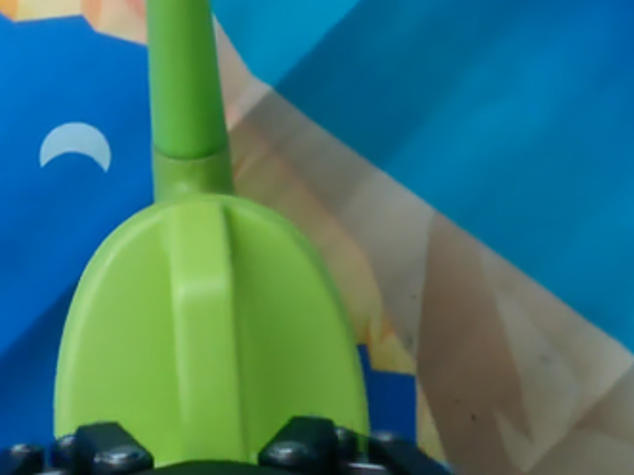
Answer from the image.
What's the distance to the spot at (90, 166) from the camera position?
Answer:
roughly 44.0 cm
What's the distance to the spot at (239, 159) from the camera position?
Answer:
roughly 45.1 cm
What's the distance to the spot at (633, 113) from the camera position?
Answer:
roughly 48.3 cm
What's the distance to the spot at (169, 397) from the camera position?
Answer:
roughly 30.2 cm
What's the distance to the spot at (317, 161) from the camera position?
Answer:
roughly 45.8 cm
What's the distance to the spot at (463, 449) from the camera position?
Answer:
roughly 46.8 cm
